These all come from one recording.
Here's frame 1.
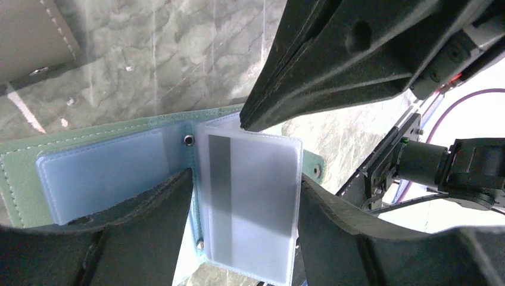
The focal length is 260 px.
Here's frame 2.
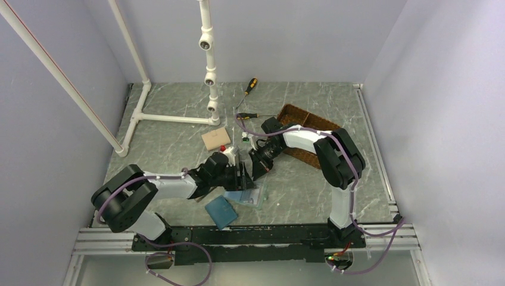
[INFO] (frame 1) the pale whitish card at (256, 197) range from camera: 13.6 cm
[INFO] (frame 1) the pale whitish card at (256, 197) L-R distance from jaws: 0.9 cm to the right
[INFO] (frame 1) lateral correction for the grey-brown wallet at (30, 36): 6.6 cm to the left
